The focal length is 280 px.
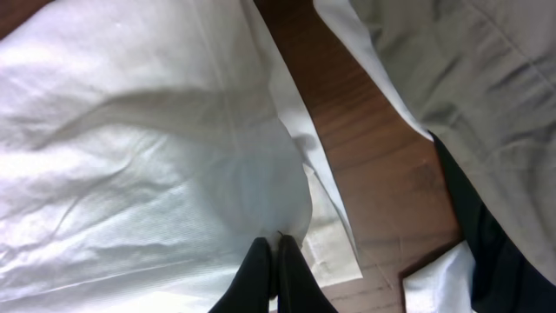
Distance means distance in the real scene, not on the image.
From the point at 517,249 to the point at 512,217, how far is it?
1.9cm

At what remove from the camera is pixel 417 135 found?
0.168 meters

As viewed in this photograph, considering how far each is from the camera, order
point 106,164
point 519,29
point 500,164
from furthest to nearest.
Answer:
1. point 106,164
2. point 500,164
3. point 519,29

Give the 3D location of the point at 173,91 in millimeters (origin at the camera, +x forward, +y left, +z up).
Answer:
(161, 59, 36)

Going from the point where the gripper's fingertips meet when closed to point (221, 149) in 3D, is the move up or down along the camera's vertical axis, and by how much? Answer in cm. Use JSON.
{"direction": "up", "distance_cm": 3.8}

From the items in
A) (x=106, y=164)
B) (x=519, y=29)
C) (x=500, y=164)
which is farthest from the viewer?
(x=106, y=164)

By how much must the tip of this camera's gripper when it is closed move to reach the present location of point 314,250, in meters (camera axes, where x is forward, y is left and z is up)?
(0.086, -0.025, -0.026)

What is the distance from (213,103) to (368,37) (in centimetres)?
9.2

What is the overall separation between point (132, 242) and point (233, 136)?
0.099 meters

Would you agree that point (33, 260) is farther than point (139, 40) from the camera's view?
Yes

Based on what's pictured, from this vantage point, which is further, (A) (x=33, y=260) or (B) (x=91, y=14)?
(A) (x=33, y=260)

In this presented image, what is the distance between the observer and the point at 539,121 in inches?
5.28

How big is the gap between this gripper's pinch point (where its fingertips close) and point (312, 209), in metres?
0.087

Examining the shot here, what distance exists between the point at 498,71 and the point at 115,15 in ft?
0.660

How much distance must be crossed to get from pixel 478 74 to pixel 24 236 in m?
0.291

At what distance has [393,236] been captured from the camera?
0.606 ft

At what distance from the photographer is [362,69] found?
0.524ft

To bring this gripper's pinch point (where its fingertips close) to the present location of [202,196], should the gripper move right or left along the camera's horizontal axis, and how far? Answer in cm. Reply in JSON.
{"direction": "left", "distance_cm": 4.4}

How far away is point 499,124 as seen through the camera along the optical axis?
5.72 inches

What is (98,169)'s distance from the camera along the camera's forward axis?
17.3 cm

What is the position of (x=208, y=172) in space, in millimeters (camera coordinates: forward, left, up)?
(170, 41, -10)

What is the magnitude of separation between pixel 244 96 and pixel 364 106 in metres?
0.070

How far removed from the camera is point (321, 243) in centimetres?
17.9

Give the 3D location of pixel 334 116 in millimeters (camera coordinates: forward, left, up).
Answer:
(167, -35, 23)

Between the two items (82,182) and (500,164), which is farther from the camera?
(82,182)

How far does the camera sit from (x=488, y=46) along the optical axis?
13.7cm

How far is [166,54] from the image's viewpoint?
0.156 metres
